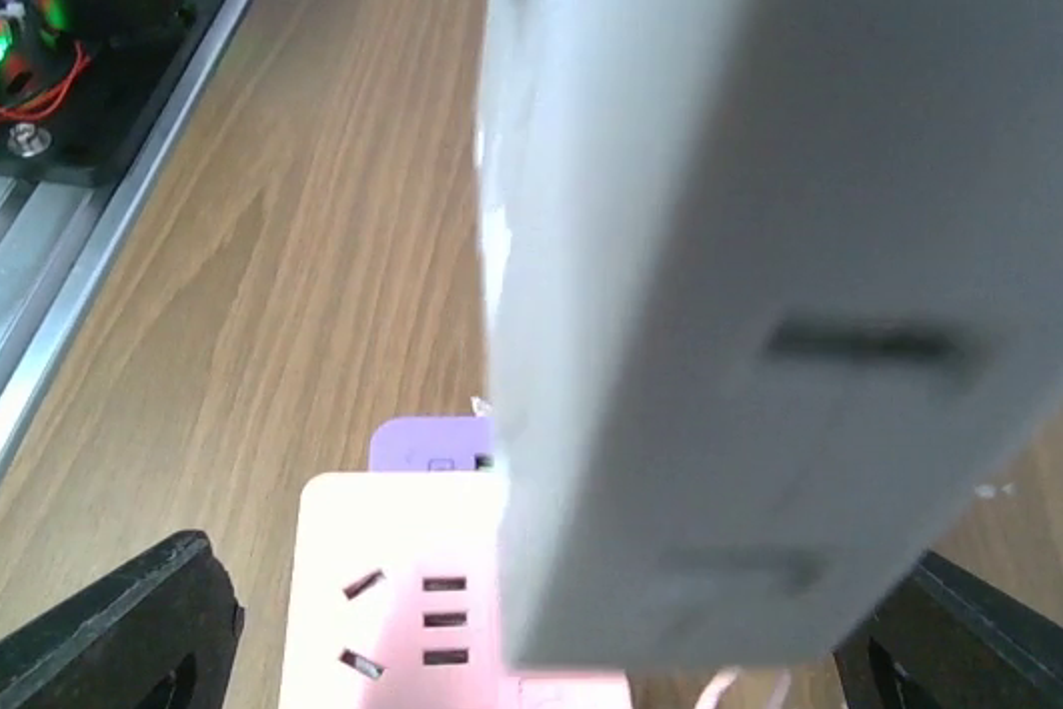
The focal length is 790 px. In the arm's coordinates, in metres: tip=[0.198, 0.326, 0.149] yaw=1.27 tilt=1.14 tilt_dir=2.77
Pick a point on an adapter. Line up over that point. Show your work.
Adapter: pixel (399, 689)
Going straight down, the gripper lands at: (493, 672)
Error right in the picture ~ -0.016 m
Error up in the picture ~ -0.003 m
Picture right, in the arm's axes = (cos(yaw), sin(yaw)) = (cos(1.27), sin(1.27)) = (0.296, 0.955)
Picture up, in the arm's axes = (-sin(yaw), cos(yaw)) = (-0.955, 0.296)
Move = error right * picture right + error up * picture up = -0.016 * (0.296, 0.955) + (-0.003) * (-0.955, 0.296) = (-0.002, -0.016) m
Target = tip + move = (0.198, 0.326) + (-0.002, -0.016) = (0.196, 0.310) m
Distance to move = sqrt((-0.002)**2 + (-0.016)**2) = 0.016 m
Already lined up (within 0.02 m)? 0.016 < 0.02, so yes
